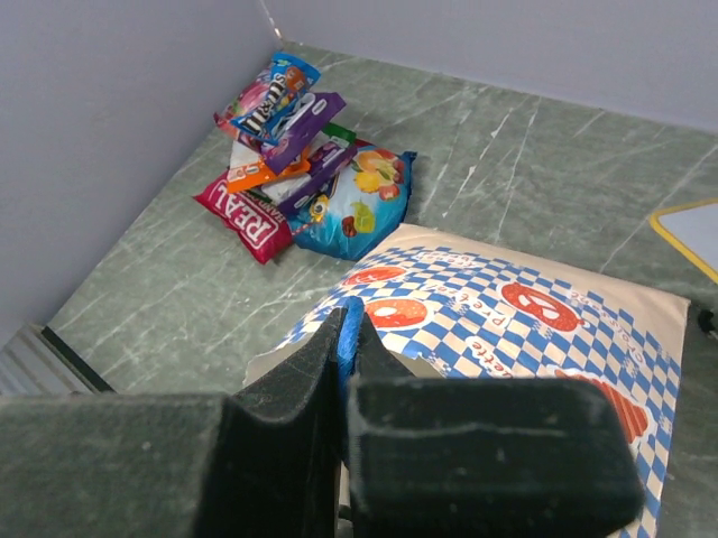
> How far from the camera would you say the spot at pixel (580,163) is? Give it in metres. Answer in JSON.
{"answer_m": 0.599}
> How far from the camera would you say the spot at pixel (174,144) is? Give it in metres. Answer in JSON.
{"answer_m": 0.826}
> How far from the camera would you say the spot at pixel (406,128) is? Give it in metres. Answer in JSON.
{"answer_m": 0.712}
